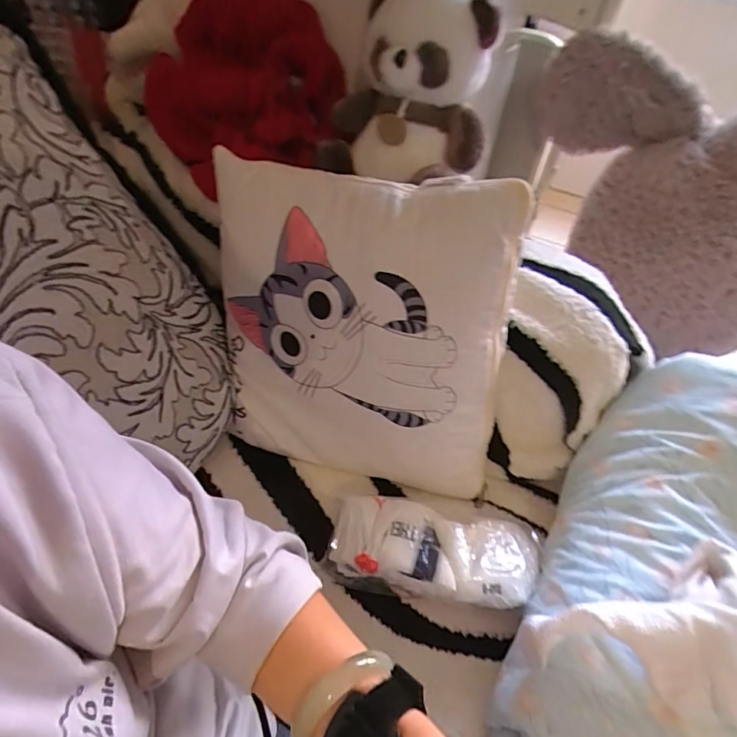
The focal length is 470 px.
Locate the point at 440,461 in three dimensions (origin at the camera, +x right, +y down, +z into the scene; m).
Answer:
(0.082, 0.105, 0.528)

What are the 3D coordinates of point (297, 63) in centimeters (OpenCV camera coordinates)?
(-9.0, -38.9, 59.8)

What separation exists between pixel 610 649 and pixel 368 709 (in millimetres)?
232

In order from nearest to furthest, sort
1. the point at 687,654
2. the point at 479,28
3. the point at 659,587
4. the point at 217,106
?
the point at 687,654, the point at 659,587, the point at 479,28, the point at 217,106

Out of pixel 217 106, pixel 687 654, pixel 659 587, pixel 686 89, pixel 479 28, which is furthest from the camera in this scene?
pixel 686 89

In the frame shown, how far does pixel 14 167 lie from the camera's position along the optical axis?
425 millimetres

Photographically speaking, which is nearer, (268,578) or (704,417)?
(268,578)

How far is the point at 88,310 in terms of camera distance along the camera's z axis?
453 mm

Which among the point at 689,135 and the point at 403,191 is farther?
the point at 689,135

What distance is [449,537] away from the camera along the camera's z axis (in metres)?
0.468

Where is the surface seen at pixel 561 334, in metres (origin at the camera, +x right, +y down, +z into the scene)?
(0.200, -0.035, 0.486)

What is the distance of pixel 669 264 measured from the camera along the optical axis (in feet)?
2.184

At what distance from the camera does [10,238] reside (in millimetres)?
411

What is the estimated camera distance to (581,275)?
533 mm

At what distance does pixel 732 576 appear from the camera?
37.3 cm

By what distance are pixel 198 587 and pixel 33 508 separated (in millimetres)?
119

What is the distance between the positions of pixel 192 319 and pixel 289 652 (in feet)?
1.257

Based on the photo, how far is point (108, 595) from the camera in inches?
8.33

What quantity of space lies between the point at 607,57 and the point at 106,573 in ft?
2.736

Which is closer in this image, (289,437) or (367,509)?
(367,509)

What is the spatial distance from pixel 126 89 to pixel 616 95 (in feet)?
2.271

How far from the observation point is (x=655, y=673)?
34.9 cm

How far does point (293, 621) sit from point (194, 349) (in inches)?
13.76
